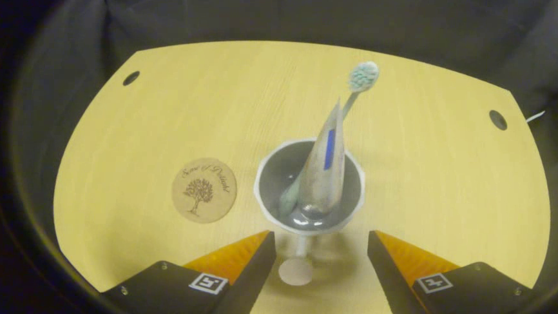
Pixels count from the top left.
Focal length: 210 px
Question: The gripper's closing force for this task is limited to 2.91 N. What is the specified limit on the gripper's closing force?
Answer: The gripper's closing force is limited to 2.91 N.

Question: How far from the camera would you say the point at [371, 133] is? No need to be exact.
Answer: 0.24m.

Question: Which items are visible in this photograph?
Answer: Table, cup, toothbrush, tube, round coaster, gripper fingers

Question: what depth is the pale green toothbrush near [363, 77] at
No need to be exact.
Answer: 0.10m.

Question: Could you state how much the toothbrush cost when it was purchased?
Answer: The price of the toothbrush cannot be determined from the photograph.

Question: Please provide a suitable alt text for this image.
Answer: A robotic gripper is positioned above a light wooden table holding a round coaster and a white container with a toothbrush and a tube inside.

Question: Estimate how far the pale green toothbrush near [363, 77] lies from the point at [359, 295] in the physical scene. No need to be exact.
Answer: 0.22m.

